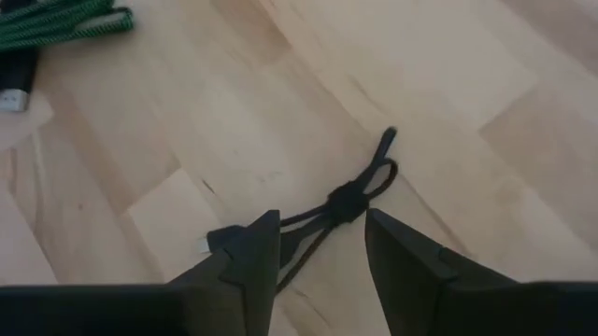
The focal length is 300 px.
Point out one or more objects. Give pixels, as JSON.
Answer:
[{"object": "small black bundled USB cable", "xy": [338, 207]}]

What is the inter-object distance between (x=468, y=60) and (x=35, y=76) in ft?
0.86

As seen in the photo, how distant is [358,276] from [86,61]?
0.21 m

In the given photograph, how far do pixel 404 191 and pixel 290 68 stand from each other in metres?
0.09

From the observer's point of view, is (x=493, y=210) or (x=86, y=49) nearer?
(x=493, y=210)

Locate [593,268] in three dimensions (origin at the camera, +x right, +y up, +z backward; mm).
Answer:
(140, -46, -141)

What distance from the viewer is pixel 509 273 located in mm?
144

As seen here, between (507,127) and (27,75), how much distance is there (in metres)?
0.28

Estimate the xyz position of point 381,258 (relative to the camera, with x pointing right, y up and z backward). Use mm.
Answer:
(25, -26, -90)

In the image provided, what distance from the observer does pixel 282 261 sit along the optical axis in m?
0.15

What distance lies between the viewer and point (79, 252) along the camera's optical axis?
0.549ft

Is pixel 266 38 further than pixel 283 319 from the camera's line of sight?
Yes

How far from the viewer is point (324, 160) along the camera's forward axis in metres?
0.16

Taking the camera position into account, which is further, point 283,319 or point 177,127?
point 177,127

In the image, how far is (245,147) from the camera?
0.556 feet

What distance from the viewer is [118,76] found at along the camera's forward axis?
18.6 centimetres

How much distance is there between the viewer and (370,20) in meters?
0.18

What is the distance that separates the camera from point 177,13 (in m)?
0.19
